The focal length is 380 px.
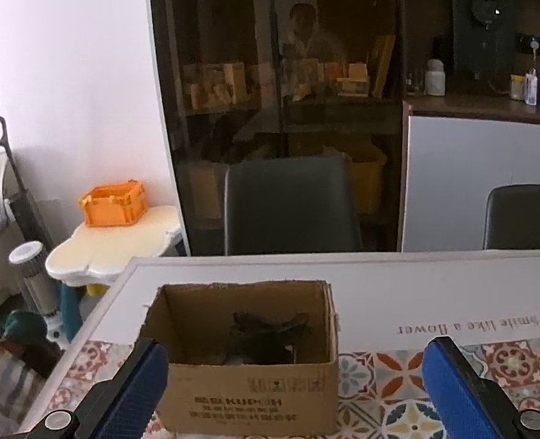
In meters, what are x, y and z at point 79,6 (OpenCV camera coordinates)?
(-0.942, -1.047, 1.463)

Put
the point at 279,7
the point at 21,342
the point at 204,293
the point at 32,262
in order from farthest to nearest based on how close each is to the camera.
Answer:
1. the point at 32,262
2. the point at 279,7
3. the point at 21,342
4. the point at 204,293

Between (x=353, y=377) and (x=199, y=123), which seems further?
(x=199, y=123)

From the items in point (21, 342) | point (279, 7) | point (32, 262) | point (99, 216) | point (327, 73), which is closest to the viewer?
point (21, 342)

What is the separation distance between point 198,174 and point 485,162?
1056 mm

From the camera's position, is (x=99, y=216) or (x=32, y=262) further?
(x=99, y=216)

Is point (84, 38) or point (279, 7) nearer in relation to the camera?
point (279, 7)

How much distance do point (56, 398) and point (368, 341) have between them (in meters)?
0.53

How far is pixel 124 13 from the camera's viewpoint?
57.88 inches

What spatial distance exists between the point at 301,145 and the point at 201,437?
44.23 inches

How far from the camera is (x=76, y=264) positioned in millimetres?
1402

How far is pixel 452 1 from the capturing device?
47.73 inches

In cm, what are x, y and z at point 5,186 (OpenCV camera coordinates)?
(-149.9, -20.7, 175.1)

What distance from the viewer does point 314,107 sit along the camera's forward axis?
131.8 centimetres

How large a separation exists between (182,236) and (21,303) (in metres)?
1.27

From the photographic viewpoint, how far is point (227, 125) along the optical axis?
4.498 feet

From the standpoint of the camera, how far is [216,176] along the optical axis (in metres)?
1.47

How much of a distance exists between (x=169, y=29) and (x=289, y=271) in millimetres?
978

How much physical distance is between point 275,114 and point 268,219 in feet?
1.42

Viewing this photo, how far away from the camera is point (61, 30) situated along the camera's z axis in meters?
1.52

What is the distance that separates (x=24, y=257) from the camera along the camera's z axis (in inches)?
56.49

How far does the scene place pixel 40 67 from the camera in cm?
161.4

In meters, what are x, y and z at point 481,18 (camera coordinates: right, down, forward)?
(0.808, -0.807, 1.162)
